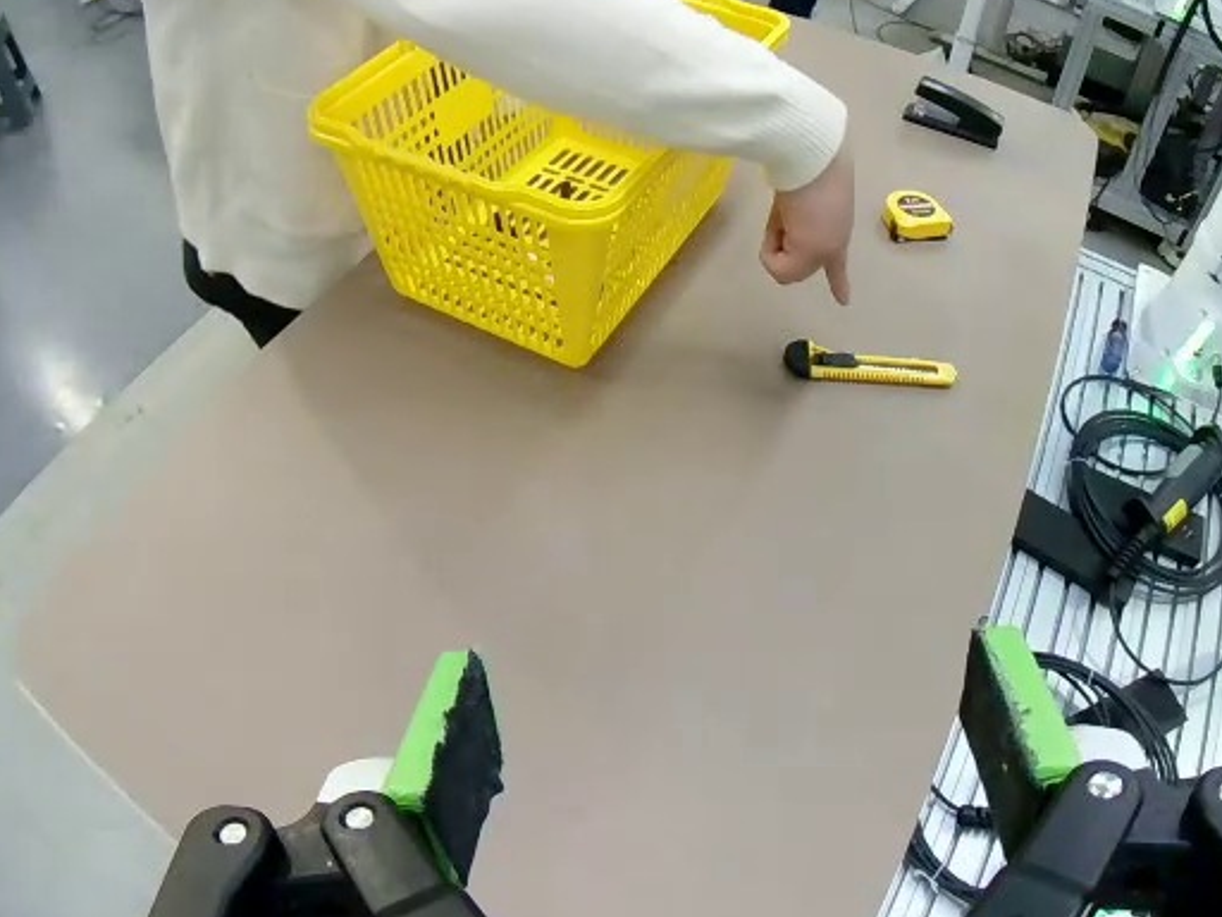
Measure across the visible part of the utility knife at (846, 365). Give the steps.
Real span ≈ 14.4 cm
Edge pixels: (783, 355), (952, 384)
Span in pixels = √((952 - 783)² + (384 - 355)²) = 171 px
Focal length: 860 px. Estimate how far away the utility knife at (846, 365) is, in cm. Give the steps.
Depth = focal length · real span / span in pixels = 860 · 14.4 / 171 = 72.4 cm
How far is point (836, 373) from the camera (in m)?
0.686
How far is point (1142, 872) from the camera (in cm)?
8.7
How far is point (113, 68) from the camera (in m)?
2.687
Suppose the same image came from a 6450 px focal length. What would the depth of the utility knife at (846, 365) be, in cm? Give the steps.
Depth = focal length · real span / span in pixels = 6450 · 14.4 / 171 = 543.2 cm
